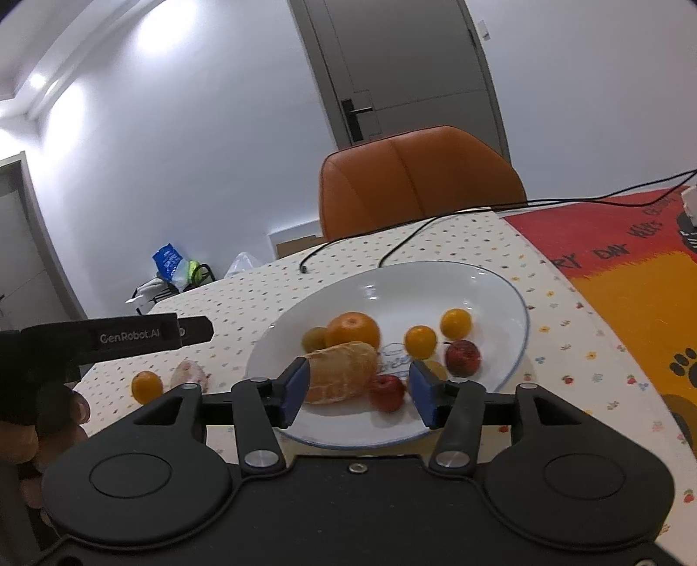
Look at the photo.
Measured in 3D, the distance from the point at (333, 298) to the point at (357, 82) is 60.2 inches.
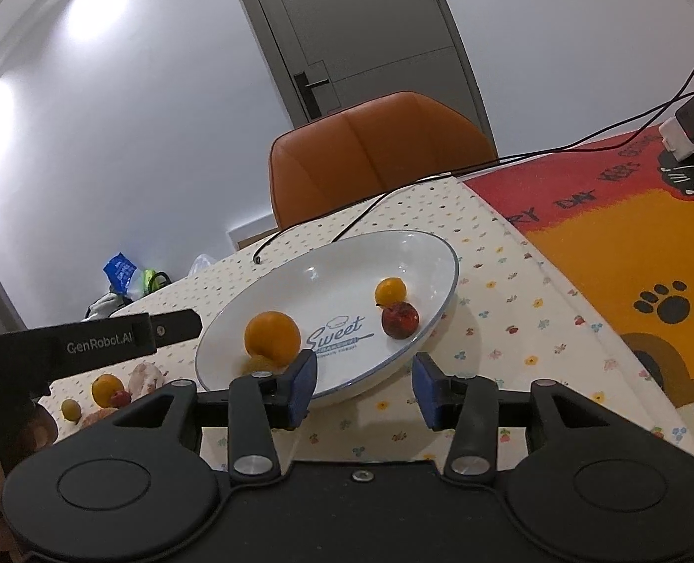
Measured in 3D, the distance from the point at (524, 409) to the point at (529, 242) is 9.7 inches.
